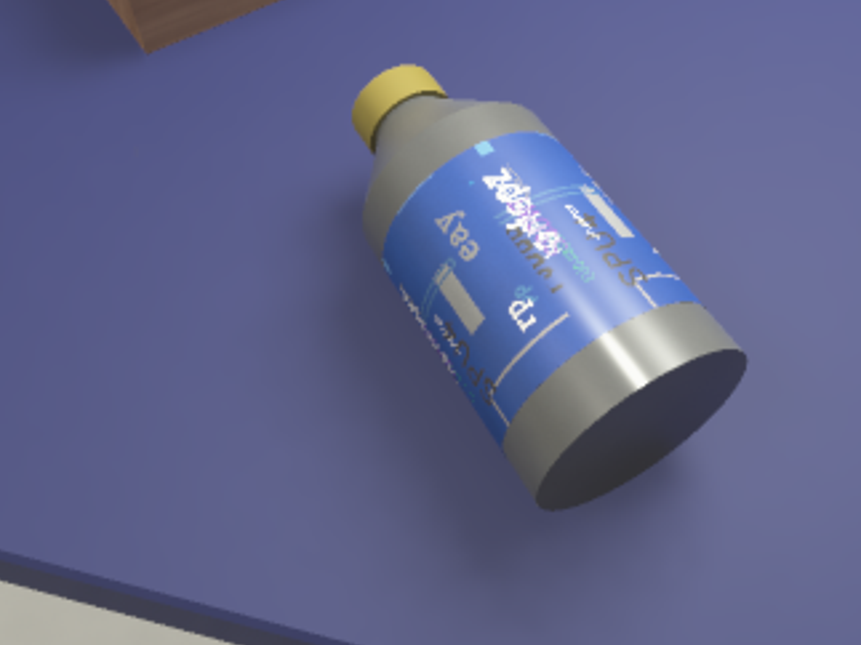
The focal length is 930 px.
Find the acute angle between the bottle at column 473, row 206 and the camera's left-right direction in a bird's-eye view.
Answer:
61 degrees
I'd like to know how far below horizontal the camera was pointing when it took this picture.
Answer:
58 degrees
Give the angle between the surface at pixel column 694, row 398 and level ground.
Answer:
90 degrees
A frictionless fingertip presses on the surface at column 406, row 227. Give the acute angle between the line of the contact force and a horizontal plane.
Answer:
32 degrees
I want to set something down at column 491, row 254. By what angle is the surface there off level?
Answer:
30 degrees
